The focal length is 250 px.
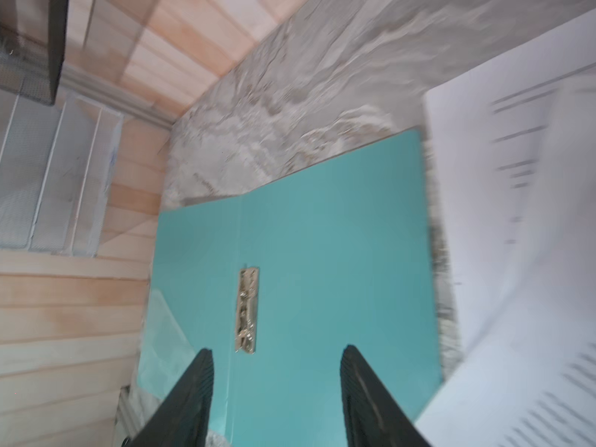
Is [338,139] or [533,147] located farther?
[338,139]

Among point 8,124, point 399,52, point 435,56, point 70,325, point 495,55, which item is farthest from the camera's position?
point 70,325

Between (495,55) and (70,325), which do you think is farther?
(70,325)

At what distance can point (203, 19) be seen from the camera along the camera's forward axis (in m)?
0.421

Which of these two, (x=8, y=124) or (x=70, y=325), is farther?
(x=70, y=325)

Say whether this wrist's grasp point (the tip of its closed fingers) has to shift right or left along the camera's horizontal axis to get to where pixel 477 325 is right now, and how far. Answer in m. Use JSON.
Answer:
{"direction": "right", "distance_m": 0.124}

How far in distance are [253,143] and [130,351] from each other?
2.222 ft

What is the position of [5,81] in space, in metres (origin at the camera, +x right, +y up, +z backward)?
(-0.538, 0.245, -0.399)

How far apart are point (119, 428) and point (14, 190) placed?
22.77 inches

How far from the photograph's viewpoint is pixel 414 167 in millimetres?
214

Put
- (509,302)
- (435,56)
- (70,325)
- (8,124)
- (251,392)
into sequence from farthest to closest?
(70,325) → (8,124) → (251,392) → (435,56) → (509,302)

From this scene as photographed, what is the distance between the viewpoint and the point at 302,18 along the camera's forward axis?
34.9 centimetres

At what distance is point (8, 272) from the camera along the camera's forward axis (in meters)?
0.495

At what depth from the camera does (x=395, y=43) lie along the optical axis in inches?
9.62

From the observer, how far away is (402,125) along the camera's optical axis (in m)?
0.227

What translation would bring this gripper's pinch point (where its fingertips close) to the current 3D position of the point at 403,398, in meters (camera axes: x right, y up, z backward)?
(0.087, -0.070, -0.098)

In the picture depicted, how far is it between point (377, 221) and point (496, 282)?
0.087 meters

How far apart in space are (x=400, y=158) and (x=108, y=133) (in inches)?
25.18

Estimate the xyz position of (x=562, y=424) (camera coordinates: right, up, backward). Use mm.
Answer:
(133, -96, -144)

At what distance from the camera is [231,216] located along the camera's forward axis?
1.287ft

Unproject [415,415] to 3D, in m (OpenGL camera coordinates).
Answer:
(0.081, -0.126, -0.186)

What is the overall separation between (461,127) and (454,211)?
0.192ft

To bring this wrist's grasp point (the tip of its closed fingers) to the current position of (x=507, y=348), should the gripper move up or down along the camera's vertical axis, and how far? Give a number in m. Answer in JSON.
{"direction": "down", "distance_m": 0.019}

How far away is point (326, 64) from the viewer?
0.990 feet

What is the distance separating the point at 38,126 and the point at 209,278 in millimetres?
458

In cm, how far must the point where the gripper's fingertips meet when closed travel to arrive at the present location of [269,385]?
22.2

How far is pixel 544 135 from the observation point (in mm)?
166
